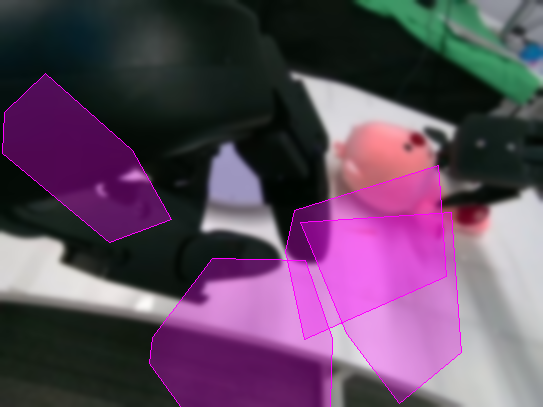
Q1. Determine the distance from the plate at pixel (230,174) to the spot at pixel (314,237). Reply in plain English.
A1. It comes to 26.0 cm.

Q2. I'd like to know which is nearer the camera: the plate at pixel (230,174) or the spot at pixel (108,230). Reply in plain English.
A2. It looks like the spot at pixel (108,230) is nearer.

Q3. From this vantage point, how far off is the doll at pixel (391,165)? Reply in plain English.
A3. Roughly 36.7 cm from the viewpoint.

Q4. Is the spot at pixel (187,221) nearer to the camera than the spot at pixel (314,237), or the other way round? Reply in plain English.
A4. That would be the spot at pixel (187,221).

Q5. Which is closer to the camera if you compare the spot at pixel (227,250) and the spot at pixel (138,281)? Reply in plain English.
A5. That would be the spot at pixel (138,281).

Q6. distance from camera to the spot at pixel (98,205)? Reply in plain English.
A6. About 8.1 cm.

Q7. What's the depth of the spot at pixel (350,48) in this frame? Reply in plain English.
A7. 90.1 cm from the camera.

